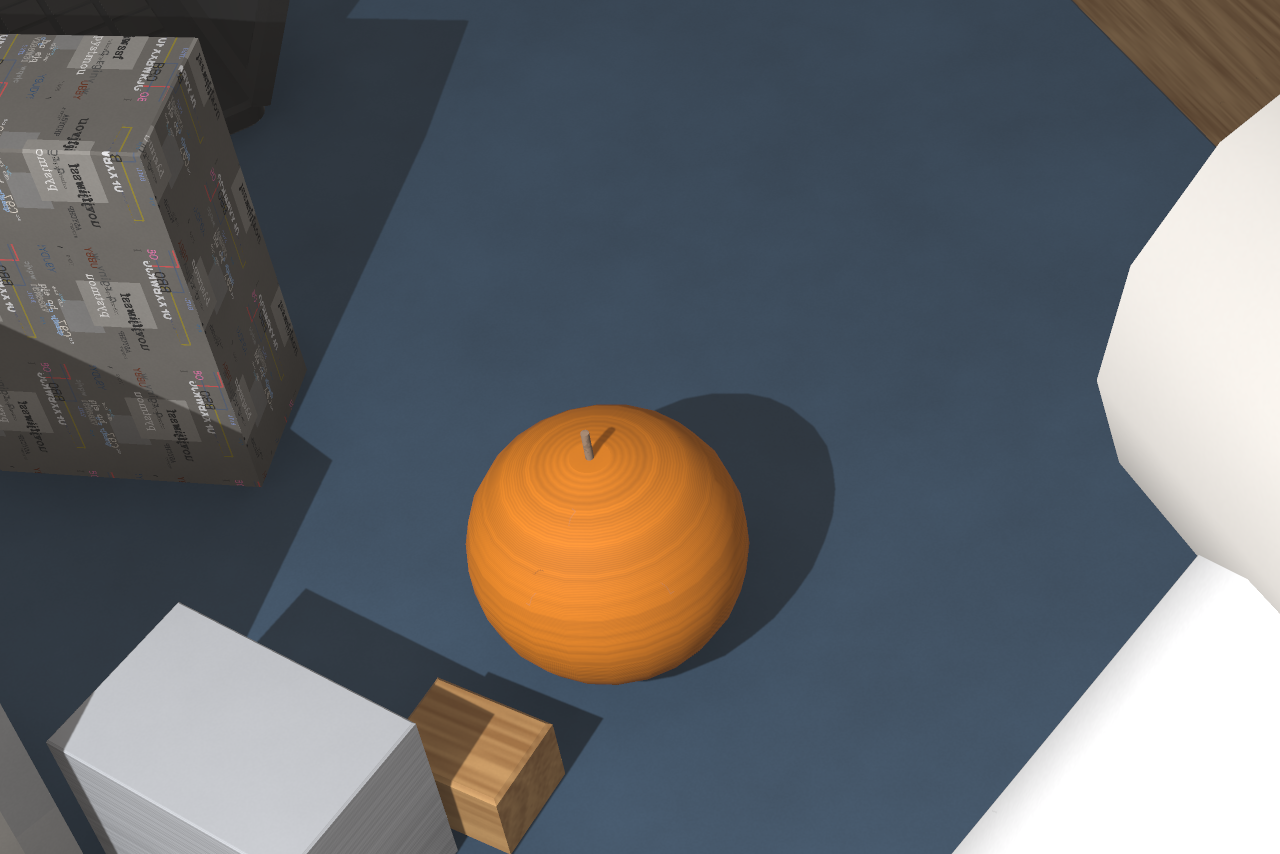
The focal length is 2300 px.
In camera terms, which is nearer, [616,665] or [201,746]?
[201,746]

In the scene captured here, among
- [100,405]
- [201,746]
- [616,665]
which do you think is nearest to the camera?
[201,746]

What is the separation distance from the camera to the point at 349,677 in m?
0.71

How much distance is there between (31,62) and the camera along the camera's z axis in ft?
2.28

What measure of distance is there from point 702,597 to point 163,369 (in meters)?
0.20

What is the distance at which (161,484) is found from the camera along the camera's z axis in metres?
0.77

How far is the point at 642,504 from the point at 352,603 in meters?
0.13

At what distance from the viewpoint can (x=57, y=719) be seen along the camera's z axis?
0.71 metres

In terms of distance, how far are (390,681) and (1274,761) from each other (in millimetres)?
446

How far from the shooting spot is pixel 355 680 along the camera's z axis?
0.71 m

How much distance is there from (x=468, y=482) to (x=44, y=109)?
0.18m

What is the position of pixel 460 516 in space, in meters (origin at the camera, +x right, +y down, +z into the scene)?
(-0.058, 0.029, 0.747)

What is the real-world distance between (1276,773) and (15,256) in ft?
1.65

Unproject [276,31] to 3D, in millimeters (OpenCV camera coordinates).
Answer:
(-138, -150, 874)

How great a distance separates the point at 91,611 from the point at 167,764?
0.14m

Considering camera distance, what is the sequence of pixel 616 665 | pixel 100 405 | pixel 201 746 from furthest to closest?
1. pixel 100 405
2. pixel 616 665
3. pixel 201 746

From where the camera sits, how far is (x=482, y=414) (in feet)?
2.55

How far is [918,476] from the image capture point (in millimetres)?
735

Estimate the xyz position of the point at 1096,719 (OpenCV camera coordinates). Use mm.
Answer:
(63, 41, 319)

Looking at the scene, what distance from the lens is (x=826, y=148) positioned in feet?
2.78

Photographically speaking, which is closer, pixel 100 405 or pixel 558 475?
pixel 558 475

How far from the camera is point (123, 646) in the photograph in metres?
0.73

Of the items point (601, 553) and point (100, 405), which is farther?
point (100, 405)
